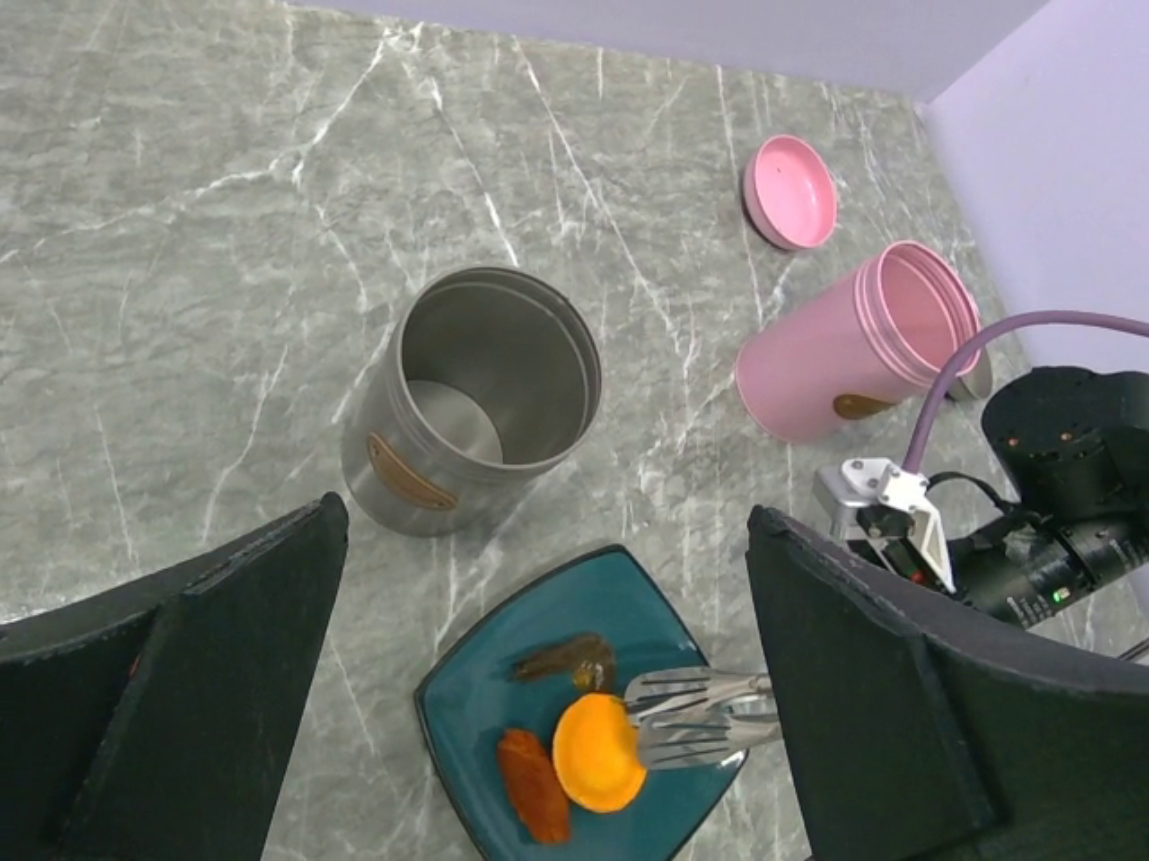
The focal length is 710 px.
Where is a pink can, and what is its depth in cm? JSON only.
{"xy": [868, 345], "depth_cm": 48.7}
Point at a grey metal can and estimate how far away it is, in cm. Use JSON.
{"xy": [485, 390], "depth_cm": 45.1}
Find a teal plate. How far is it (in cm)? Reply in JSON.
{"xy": [469, 700], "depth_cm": 40.7}
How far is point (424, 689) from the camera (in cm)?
39.4
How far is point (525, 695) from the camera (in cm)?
42.5
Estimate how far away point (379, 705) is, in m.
0.402
